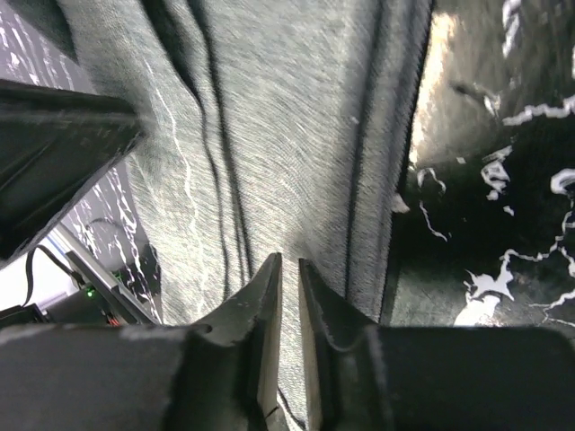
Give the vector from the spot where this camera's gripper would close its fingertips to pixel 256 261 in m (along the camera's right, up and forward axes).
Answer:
(-0.015, -0.001, 0.021)

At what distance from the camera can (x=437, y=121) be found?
0.093 m

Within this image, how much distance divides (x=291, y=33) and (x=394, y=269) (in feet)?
0.278

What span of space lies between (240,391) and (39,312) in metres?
0.496

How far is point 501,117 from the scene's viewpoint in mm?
83

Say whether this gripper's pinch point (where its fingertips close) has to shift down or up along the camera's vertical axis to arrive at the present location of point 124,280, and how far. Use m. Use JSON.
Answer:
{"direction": "down", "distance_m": 0.049}

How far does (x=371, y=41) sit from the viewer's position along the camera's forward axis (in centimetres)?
9.2

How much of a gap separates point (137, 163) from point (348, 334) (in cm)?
15.3

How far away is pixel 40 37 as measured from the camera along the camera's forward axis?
0.248 metres

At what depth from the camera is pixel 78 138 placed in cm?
14.2

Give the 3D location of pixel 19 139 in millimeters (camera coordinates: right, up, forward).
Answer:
(-101, 30, 129)

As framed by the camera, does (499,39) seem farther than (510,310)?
No

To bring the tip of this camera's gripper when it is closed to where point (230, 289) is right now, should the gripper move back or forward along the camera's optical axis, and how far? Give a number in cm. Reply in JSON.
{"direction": "forward", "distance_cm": 4.0}

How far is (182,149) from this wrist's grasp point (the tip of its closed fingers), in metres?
0.070

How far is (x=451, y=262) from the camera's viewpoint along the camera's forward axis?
4.28 inches

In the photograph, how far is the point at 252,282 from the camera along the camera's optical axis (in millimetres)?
111

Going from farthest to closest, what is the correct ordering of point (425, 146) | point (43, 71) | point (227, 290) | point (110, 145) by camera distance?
point (43, 71) → point (227, 290) → point (110, 145) → point (425, 146)

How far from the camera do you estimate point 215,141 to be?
14.6 centimetres

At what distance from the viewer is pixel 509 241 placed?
9.4 centimetres

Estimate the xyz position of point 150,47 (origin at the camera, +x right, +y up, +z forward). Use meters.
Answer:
(-0.055, 0.068, 0.137)

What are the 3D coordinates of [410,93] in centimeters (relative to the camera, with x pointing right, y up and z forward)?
(3.2, 3.4, 9.4)

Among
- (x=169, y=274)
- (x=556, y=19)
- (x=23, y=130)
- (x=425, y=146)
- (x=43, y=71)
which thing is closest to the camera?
(x=556, y=19)

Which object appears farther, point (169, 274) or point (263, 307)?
point (169, 274)

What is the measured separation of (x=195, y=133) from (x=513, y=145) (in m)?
0.115

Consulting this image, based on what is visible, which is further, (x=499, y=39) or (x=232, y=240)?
(x=232, y=240)

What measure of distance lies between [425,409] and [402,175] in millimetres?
87

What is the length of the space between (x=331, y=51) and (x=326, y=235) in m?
0.062
